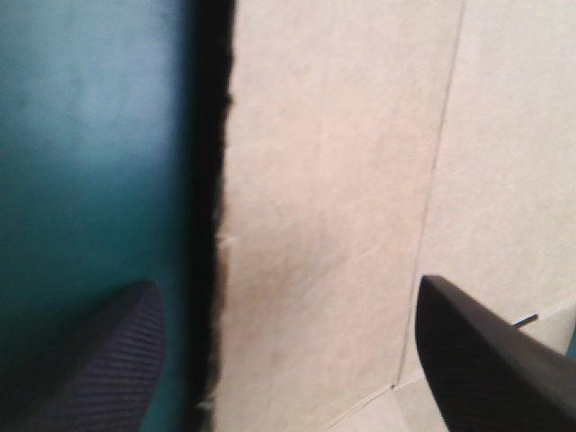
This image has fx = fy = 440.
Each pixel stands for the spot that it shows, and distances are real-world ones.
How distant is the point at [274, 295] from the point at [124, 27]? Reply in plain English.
Measured in 3D, the distance from the point at [124, 27] to the point at [274, 295] is 8.7 cm.
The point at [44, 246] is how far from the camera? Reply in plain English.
The point at [44, 246] appears at a camera distance of 9.8 cm.
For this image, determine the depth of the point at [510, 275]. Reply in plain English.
The point at [510, 275] is at a depth of 22.4 cm.
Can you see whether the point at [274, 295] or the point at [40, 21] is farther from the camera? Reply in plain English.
Between the point at [274, 295] and the point at [40, 21], the object deeper in the scene is the point at [274, 295].
